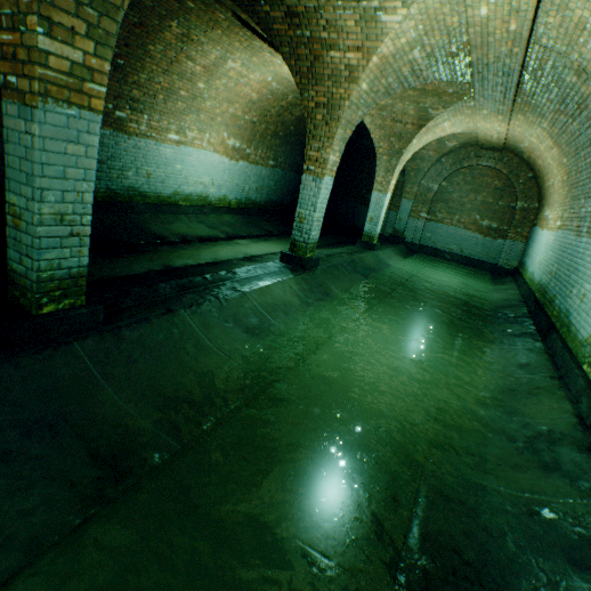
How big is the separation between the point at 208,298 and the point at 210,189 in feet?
25.5

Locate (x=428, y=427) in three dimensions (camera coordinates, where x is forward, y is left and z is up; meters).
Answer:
(3.93, -1.43, -1.40)

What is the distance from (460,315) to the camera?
8.39 m

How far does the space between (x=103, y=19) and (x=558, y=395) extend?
18.9ft

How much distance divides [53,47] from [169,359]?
2.64 metres

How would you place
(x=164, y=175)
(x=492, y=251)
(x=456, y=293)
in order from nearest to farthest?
1. (x=164, y=175)
2. (x=456, y=293)
3. (x=492, y=251)

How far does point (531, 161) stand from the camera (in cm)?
1196

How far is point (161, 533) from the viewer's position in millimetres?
2315

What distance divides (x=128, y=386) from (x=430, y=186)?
14.7 meters

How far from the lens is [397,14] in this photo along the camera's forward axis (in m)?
4.75

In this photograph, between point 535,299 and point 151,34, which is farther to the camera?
point 535,299

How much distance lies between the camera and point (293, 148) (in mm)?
14834

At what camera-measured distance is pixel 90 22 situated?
255 cm

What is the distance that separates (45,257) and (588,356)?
5.94m

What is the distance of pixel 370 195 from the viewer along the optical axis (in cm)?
1652

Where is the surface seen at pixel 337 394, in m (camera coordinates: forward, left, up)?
(4.18, -0.48, -1.11)

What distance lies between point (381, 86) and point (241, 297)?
4613mm

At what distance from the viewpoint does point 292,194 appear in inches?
642

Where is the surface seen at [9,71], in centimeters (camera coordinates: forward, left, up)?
(257, 201, 159)

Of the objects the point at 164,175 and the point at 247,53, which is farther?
the point at 164,175

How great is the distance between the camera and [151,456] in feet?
8.78

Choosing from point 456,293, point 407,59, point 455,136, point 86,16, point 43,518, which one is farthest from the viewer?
point 455,136

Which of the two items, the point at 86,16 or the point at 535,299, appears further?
the point at 535,299
